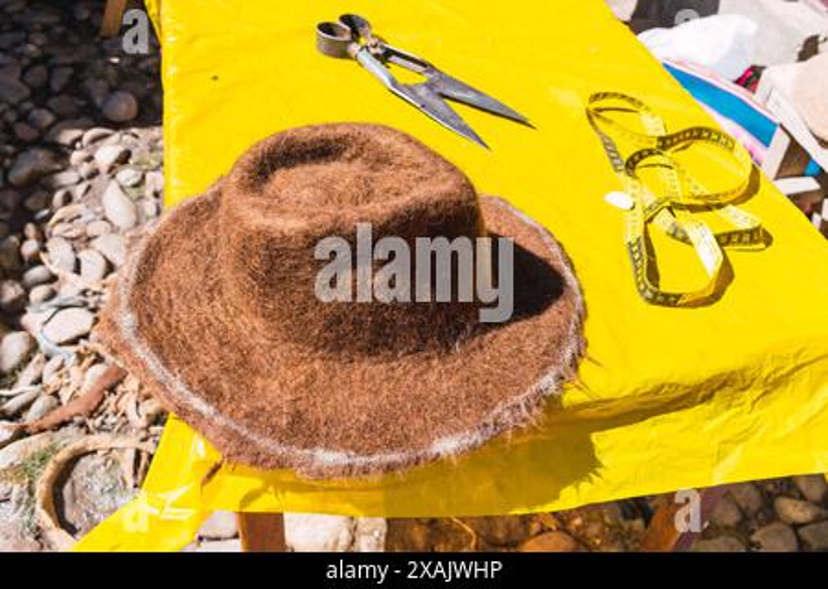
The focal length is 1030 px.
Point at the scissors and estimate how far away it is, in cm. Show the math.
Location: (416, 94)
Opposite edges: (317, 24), (527, 124)
Size in the image = sqrt((527 - 317)**2 + (124 - 24)**2) = 233 px
Physical size ~ 23.3 cm
Depth = focal length * physical size / size in the image = 1030 * 23.3 / 233 = 103.0 cm
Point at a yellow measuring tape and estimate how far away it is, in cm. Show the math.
Location: (674, 194)
Opposite edges: (617, 92), (718, 282)
Size in the image = sqrt((718 - 617)**2 + (282 - 92)**2) = 215 px
Physical size ~ 19.1 cm
Depth = focal length * physical size / size in the image = 1030 * 19.1 / 215 = 91.5 cm
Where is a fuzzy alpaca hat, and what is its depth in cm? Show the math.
Location: (339, 356)
Opposite edges: (115, 293), (582, 337)
Size in the image = sqrt((582 - 115)**2 + (337 - 293)**2) = 469 px
Physical size ~ 33.7 cm
Depth = focal length * physical size / size in the image = 1030 * 33.7 / 469 = 74.0 cm
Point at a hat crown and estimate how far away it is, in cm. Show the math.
Location: (333, 207)
Opposite edges: (221, 219), (481, 234)
Size in the image = sqrt((481 - 221)**2 + (234 - 219)**2) = 260 px
Physical size ~ 18.6 cm
Depth = focal length * physical size / size in the image = 1030 * 18.6 / 260 = 73.7 cm
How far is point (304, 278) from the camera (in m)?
0.72
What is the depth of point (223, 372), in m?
0.72
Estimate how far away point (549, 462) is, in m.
0.79
